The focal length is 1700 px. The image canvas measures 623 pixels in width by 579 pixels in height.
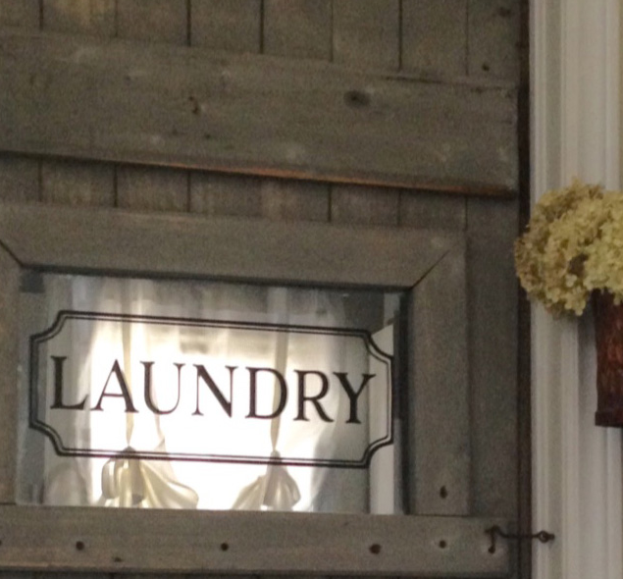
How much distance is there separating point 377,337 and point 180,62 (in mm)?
444

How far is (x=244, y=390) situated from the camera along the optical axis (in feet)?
7.22

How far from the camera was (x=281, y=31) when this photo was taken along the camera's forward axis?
7.52 feet

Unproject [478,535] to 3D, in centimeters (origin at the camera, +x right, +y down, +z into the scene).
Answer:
(22, 32, 222)

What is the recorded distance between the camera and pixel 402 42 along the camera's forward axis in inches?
91.9

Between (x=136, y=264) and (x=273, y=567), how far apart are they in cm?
42

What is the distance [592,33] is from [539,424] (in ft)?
1.73

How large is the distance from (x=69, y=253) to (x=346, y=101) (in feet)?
1.41

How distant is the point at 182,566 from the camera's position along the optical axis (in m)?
2.11

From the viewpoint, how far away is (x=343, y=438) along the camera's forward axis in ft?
7.33

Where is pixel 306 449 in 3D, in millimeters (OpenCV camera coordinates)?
(-6, 209, 2214)

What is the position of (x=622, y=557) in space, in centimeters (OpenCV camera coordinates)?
(41, 35, 222)

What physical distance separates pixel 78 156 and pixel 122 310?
0.20 m

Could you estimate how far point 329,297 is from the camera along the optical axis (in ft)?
7.41

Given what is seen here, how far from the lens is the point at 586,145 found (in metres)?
2.27

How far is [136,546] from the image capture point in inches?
82.6

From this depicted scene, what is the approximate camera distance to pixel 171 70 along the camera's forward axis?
7.26 feet

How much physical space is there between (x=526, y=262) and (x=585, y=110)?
0.27 metres
